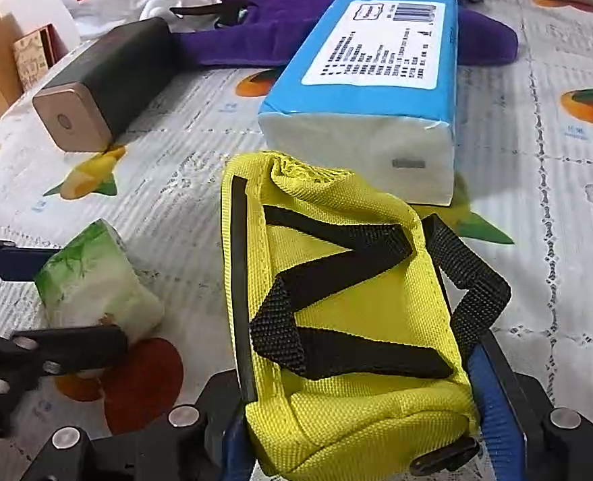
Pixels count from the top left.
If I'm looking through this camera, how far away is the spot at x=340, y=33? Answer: 21.7 centimetres.
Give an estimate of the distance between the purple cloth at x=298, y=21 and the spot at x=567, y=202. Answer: 23.9 centimetres.
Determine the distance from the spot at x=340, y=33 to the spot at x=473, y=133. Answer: 9.9 centimetres.
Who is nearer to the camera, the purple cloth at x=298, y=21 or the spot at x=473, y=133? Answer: The spot at x=473, y=133.
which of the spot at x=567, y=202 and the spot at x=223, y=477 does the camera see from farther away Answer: The spot at x=567, y=202.
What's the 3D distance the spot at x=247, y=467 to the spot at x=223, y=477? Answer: 1.2 centimetres.
